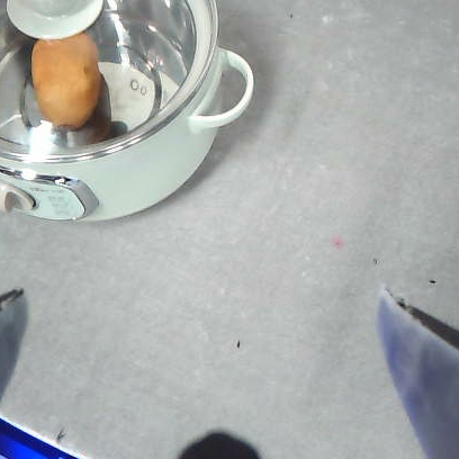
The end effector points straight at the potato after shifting 0.121 m to the left and 0.019 m up.
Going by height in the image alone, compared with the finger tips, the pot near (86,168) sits higher.
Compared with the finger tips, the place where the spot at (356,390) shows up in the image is lower.
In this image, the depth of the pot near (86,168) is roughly 0.371 m.
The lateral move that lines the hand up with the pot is 0.092 m to the left.
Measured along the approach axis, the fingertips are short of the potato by 0.318 m.
